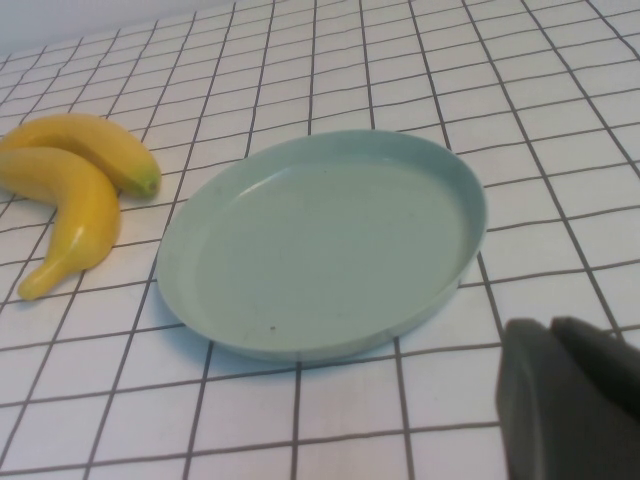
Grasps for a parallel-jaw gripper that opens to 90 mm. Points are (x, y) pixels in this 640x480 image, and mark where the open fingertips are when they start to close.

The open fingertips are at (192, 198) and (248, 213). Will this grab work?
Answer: Yes

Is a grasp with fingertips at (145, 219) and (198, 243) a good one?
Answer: No

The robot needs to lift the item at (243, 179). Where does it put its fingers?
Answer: [[155, 351], [228, 303]]

